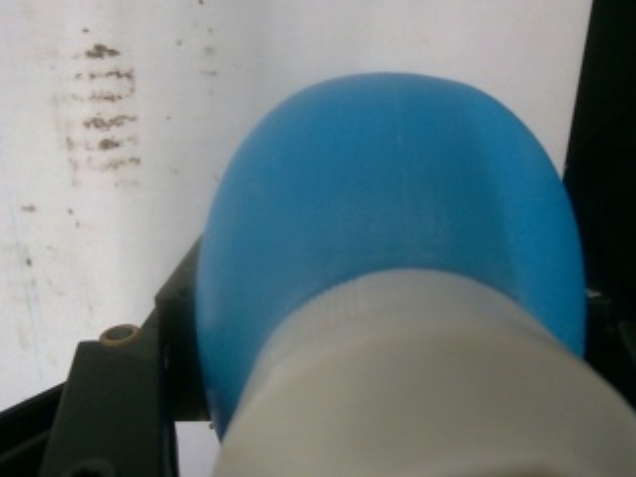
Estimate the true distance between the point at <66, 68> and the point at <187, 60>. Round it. About 6 cm, straight-line.
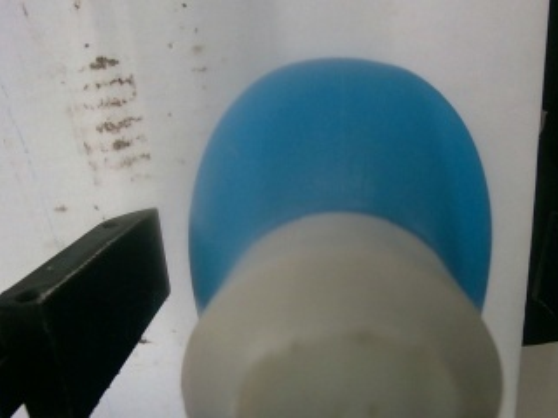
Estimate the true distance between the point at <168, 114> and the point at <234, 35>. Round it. About 6 cm, straight-line.
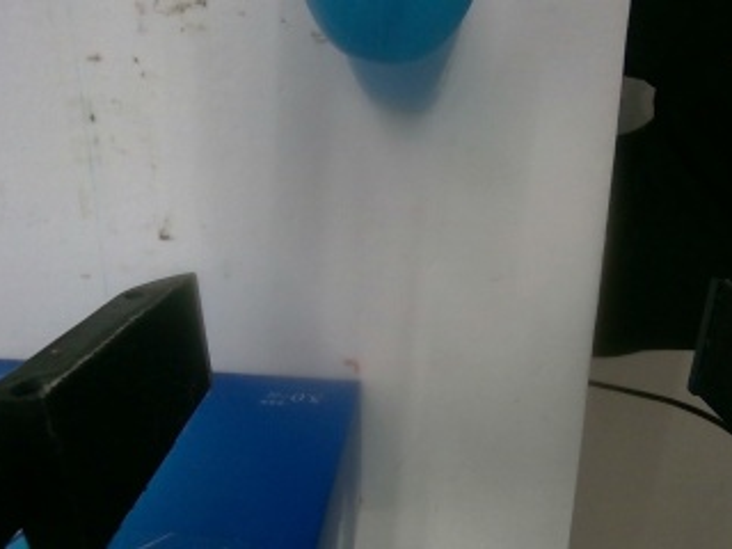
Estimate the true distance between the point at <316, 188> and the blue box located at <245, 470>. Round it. About 15 cm, straight-line.
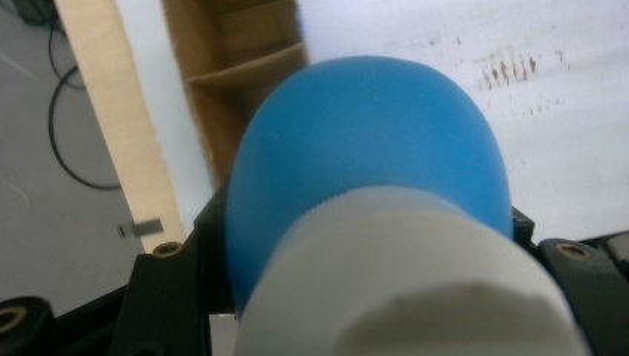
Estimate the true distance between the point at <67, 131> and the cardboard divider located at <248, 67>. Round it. About 101 cm, straight-line.
